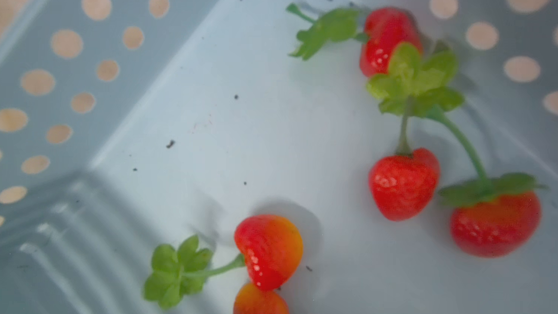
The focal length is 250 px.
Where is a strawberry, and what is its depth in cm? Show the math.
Position in the image: (267, 238)
Edges: (245, 260), (301, 236)
Span in pixels = √((301 − 245)² + (260 − 236)²) = 61 px
True span ≈ 2.2 cm
Depth = focal length × true span ÷ span in pixels = 250 × 2.2 ÷ 61 = 9.0 cm
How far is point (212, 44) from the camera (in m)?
0.111
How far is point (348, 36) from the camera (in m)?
0.098
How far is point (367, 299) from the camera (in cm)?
9.5
